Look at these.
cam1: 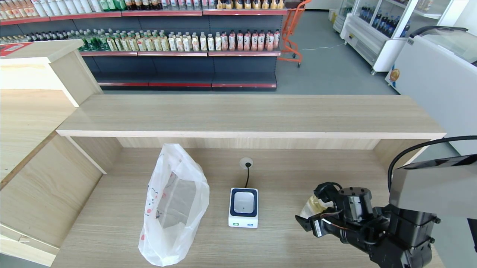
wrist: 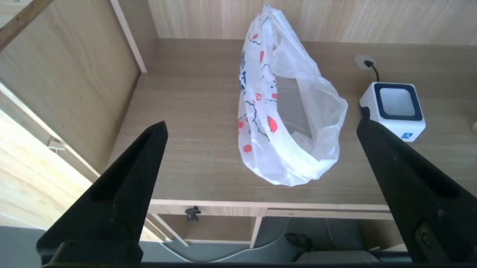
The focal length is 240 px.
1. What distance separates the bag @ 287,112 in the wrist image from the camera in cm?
55.6cm
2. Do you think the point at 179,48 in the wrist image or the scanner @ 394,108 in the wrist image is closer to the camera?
the scanner @ 394,108 in the wrist image
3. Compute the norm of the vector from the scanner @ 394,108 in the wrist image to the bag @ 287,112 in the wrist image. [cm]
21.4cm
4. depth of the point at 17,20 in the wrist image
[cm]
31.9cm
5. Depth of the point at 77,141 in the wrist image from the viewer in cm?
44.3cm
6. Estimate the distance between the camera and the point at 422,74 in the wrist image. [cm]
64.6cm
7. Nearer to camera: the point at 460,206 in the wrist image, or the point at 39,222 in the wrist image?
the point at 460,206 in the wrist image
